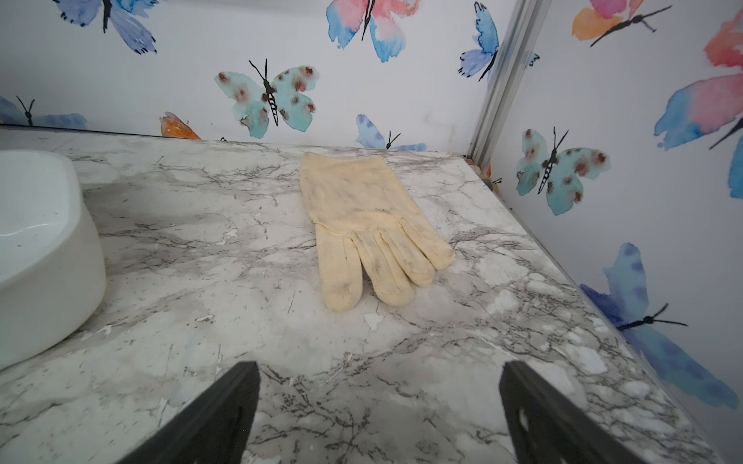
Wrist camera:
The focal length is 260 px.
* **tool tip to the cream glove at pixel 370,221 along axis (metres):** 0.20
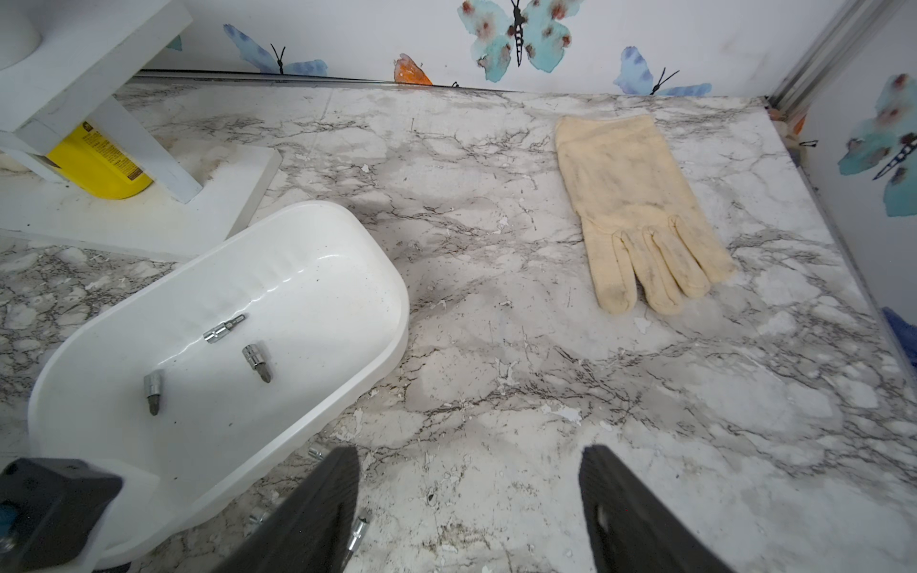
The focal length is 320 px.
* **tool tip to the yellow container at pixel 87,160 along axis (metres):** 0.26
